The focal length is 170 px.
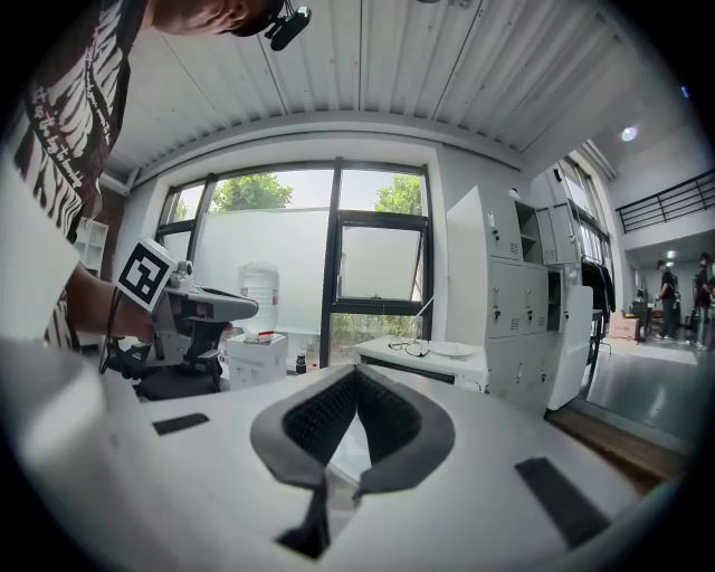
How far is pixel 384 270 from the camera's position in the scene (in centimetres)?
168.2

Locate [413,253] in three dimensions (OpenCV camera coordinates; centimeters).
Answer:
(58.3, -29.7, 164.7)

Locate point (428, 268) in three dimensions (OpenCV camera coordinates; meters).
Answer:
(0.650, -0.123, 1.451)

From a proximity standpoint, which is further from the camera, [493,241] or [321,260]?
[321,260]

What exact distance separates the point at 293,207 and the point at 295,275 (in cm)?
69.7

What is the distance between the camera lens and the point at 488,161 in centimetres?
131.5

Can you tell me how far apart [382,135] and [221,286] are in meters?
2.198

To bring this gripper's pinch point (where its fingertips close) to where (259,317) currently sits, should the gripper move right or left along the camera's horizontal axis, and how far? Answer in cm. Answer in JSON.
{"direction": "left", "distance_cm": 58.6}

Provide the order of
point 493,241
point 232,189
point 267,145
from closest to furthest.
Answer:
point 493,241 < point 267,145 < point 232,189

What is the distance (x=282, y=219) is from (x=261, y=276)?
83.3 cm

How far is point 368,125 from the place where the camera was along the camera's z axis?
1.211 meters

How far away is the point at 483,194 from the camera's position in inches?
31.66

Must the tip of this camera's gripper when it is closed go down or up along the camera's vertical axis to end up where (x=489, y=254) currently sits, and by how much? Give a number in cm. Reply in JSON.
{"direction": "up", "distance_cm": 20.6}

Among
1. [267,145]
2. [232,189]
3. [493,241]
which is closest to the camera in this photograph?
[493,241]

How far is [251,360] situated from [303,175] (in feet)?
5.804

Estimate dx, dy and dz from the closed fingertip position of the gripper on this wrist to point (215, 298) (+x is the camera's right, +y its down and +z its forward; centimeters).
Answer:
(-17.7, -3.1, 7.5)

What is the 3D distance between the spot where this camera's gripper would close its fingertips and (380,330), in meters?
1.536

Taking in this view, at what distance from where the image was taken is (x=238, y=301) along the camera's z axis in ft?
0.690

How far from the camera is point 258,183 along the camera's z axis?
1.589 m

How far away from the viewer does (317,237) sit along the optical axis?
4.984 feet

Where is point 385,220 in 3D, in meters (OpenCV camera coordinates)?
(0.274, -0.572, 1.499)

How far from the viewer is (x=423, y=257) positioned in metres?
1.498

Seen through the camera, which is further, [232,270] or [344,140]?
[232,270]

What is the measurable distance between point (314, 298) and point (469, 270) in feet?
4.014

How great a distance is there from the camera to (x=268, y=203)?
5.134 ft

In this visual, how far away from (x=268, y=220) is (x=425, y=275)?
161.1 cm
